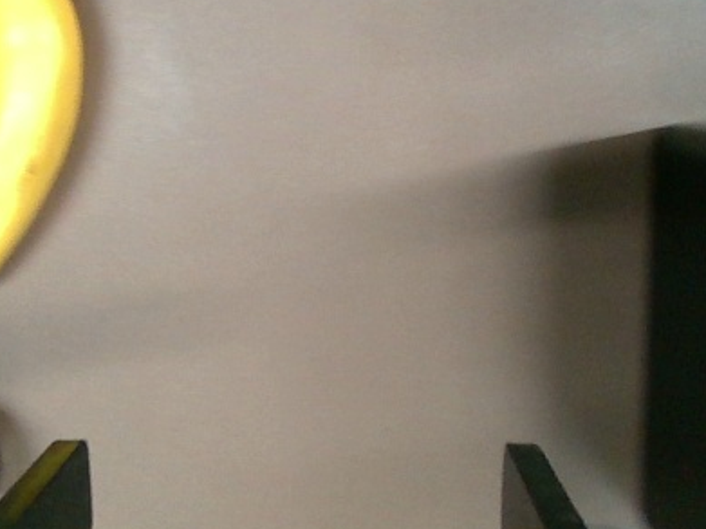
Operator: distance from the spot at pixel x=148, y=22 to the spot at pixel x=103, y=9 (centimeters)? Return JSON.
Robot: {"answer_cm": 2.2}
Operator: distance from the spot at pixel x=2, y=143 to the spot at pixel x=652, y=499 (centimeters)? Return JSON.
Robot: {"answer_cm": 36.6}
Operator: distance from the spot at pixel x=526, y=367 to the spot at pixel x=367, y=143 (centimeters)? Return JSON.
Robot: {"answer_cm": 14.4}
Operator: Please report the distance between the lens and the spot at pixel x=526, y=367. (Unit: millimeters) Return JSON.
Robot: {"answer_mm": 371}
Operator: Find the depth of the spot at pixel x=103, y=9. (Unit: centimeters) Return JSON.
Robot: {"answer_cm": 31.5}
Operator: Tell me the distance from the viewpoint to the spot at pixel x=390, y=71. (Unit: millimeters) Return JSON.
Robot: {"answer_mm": 324}
